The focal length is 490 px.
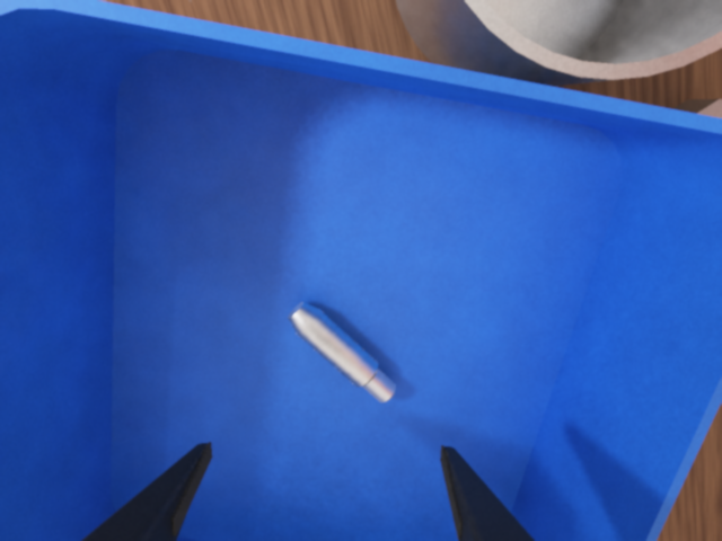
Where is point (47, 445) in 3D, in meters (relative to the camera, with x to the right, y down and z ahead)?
(-0.105, 0.059, 0.163)

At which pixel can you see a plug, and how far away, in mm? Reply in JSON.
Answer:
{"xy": [341, 351], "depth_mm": 190}

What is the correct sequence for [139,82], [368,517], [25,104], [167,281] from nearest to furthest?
[25,104] < [139,82] < [167,281] < [368,517]

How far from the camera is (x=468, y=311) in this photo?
19.9cm

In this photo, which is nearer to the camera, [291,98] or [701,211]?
[701,211]

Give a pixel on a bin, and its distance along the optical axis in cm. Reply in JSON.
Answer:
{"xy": [371, 222], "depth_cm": 18.7}

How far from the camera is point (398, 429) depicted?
21.7 cm

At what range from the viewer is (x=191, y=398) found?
0.691 feet

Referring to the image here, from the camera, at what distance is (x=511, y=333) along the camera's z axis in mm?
202

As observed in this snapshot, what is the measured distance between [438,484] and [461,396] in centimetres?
4.8

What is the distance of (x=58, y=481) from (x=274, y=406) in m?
0.082

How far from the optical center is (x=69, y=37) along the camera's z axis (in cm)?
12.4

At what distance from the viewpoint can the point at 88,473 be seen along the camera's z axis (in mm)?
199

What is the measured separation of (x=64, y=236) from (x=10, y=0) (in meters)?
0.075

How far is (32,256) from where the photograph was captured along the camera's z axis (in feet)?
0.453

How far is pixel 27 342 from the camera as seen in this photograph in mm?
143

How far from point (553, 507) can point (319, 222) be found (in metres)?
0.146

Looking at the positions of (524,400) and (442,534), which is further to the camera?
(442,534)

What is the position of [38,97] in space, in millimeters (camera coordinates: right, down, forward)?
(-85, -46, 130)
